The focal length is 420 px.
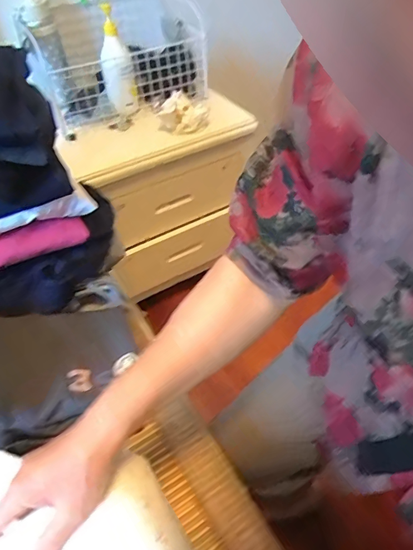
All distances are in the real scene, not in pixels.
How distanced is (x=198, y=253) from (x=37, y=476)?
33.84 inches

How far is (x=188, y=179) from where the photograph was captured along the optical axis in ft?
3.365

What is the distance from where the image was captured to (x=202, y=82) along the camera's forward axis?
1.054 meters

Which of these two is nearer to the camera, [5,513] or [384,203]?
[384,203]

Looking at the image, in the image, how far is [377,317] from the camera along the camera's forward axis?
0.331 meters

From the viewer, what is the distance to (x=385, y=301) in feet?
1.030

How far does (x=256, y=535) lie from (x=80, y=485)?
0.231 m

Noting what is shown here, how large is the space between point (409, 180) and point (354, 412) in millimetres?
286

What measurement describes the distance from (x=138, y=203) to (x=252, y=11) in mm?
553

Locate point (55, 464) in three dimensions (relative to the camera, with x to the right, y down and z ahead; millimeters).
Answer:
(-122, 153, 346)

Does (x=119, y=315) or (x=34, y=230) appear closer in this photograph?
(x=34, y=230)

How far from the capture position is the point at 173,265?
3.756 feet

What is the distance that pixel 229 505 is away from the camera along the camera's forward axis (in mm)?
487

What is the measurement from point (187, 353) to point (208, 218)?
0.763 m

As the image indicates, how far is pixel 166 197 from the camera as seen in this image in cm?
101.5

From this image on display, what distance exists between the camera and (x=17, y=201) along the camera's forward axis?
0.548m

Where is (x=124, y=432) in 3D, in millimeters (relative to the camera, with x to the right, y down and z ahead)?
(-69, 132, 359)

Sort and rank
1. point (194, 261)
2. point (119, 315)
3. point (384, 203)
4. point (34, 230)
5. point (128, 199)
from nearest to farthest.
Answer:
1. point (384, 203)
2. point (34, 230)
3. point (119, 315)
4. point (128, 199)
5. point (194, 261)

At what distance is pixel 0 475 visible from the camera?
0.446 meters

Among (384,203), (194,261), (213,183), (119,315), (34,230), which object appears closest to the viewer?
(384,203)

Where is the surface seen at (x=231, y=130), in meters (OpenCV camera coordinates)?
(0.061, -0.349, 1.014)

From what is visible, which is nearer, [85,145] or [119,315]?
[119,315]

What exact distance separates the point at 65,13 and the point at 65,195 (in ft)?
2.183
